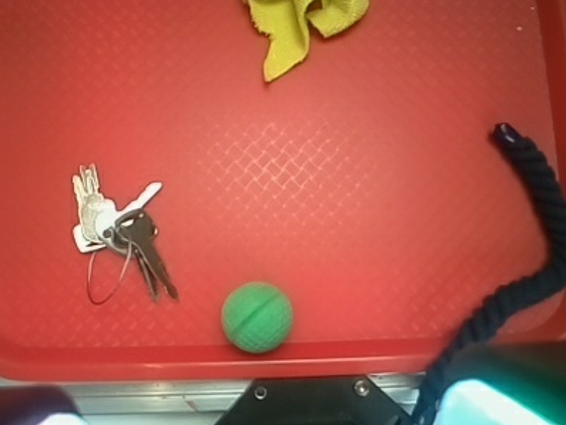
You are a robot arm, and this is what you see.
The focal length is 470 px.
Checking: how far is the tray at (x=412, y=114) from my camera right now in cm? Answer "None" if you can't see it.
34.5
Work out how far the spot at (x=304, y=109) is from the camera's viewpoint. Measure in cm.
34.3
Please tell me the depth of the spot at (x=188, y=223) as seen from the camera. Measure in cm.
32.8
